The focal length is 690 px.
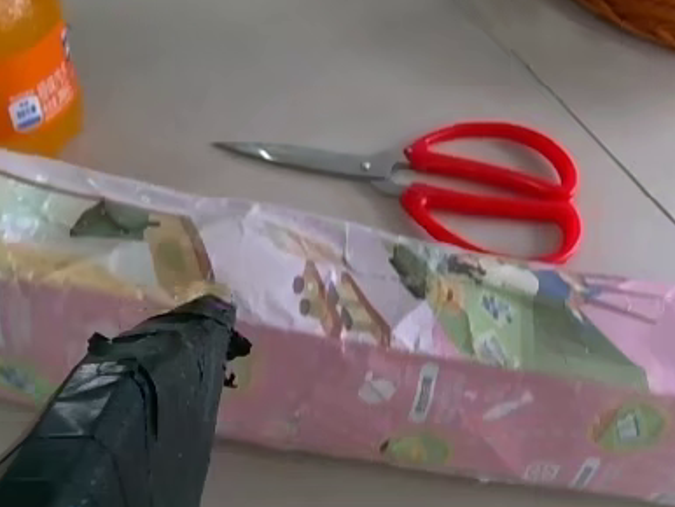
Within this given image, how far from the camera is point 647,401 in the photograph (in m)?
0.195

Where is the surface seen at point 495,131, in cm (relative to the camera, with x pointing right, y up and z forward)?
(7.5, 5.7, 32.5)

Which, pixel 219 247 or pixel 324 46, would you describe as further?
pixel 324 46

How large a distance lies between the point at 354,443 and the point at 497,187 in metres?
0.147

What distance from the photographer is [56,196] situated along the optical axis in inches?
8.10

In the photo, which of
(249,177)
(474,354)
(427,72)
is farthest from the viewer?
(427,72)

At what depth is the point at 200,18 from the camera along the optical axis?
350mm

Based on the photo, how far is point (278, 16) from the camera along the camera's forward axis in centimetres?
36.0

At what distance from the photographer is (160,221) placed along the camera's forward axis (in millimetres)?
205

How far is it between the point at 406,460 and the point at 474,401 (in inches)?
1.41

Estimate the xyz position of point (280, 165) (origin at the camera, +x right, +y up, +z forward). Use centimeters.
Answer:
(-2.3, 3.7, 29.9)

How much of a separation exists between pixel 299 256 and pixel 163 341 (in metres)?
0.125

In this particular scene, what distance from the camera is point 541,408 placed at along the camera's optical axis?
0.198 meters

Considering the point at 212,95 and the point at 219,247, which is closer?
the point at 219,247

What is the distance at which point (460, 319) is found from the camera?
199 millimetres

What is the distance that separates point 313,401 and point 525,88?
0.741ft

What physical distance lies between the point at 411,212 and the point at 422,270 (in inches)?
3.27

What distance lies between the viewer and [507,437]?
0.207 metres

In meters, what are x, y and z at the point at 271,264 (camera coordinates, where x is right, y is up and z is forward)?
(-0.018, -0.004, 0.200)

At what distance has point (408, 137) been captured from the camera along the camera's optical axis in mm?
321

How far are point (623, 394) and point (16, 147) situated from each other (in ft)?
0.719

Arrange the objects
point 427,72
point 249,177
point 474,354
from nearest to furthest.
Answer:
1. point 474,354
2. point 249,177
3. point 427,72

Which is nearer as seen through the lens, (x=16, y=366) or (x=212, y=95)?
(x=16, y=366)
